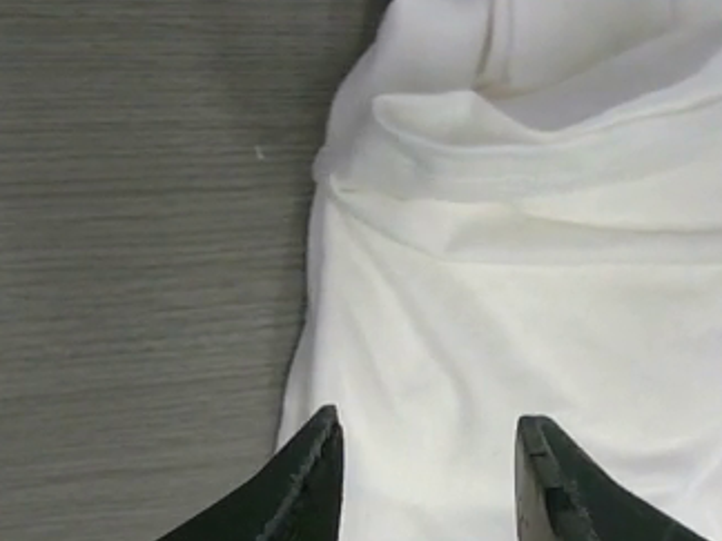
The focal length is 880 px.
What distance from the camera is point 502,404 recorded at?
28.0cm

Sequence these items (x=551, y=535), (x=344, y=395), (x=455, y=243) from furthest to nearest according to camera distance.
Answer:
(x=344, y=395) > (x=455, y=243) > (x=551, y=535)

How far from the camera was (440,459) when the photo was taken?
0.283 metres

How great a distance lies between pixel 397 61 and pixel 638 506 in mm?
165

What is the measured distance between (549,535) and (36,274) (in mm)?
203

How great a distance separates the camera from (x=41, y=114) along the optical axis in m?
0.257

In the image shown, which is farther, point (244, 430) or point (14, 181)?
point (244, 430)

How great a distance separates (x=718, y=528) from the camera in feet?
1.011

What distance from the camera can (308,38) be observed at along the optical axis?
26.3 cm

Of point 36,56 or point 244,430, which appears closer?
point 36,56

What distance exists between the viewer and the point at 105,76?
25.7cm

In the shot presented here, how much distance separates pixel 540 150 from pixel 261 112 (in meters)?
0.096

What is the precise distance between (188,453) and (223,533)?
0.654 ft

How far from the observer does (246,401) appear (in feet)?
0.938

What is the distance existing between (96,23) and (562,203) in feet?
0.456

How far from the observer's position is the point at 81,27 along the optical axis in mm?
253

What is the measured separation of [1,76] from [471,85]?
0.129m

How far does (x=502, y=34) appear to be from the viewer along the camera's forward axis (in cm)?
24.1

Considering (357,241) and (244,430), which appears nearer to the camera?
(357,241)

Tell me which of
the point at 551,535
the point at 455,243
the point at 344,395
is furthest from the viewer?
the point at 344,395

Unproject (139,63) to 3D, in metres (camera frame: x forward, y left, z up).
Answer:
(0.258, 0.061, 0.058)

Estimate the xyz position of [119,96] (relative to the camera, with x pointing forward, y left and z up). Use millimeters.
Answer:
(259, 67, 49)

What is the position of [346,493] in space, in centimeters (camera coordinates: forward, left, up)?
(28.5, 0.4, -7.3)
